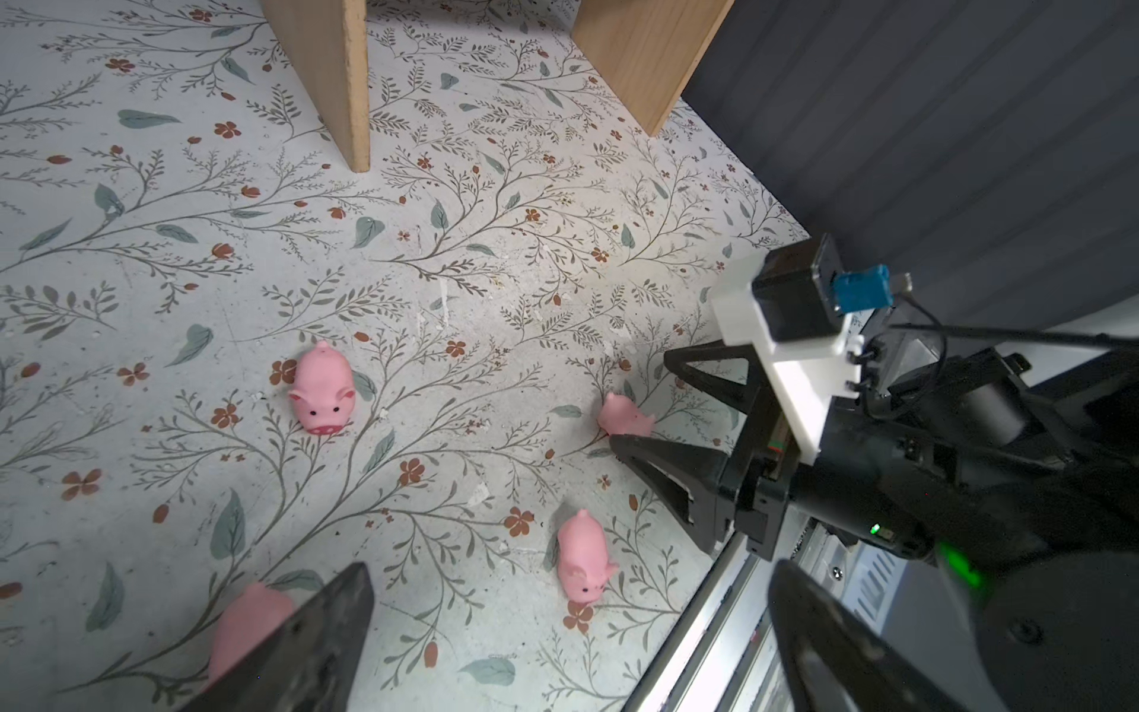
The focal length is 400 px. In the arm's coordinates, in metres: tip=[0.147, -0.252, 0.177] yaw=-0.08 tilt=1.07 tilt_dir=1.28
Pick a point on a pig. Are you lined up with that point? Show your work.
Pig: at (322, 394)
Going straight down, the gripper lands at: (461, 611)
Error right in the image ≈ -0.094 m
Error up in the image ≈ 0.097 m
Image right, in the arm's axes = (cos(yaw), sin(yaw)) = (cos(-0.08), sin(-0.08)) = (0.997, -0.080)
Image up, in the arm's axes = (-sin(yaw), cos(yaw)) = (0.080, 0.997)
Move = error right · image right + error up · image up = -0.094 · (0.997, -0.080) + 0.097 · (0.080, 0.997) = (-0.086, 0.104) m
Target = tip + move = (0.147, -0.252) + (-0.086, 0.104) = (0.061, -0.148) m
Distance to move = √((-0.086)² + 0.104²) = 0.135 m
Lined up (within 0.02 m)? 0.135 ≥ 0.02, so no
